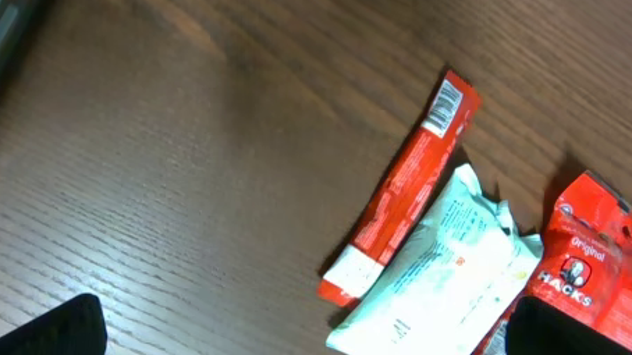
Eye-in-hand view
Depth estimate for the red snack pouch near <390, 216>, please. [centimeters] About 26.9 cm
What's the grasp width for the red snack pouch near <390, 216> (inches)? About 1.1 in
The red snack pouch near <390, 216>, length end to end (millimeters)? About 154 mm
